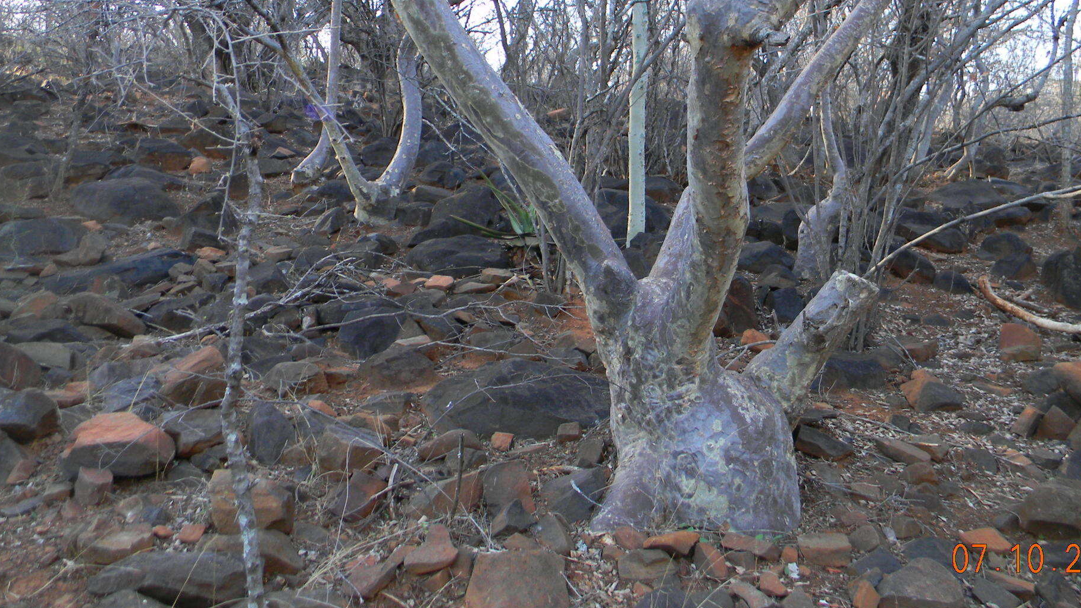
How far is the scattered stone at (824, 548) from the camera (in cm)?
223.8
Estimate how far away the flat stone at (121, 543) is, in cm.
207.6
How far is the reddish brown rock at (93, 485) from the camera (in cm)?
235.5
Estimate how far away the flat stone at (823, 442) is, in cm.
288.5
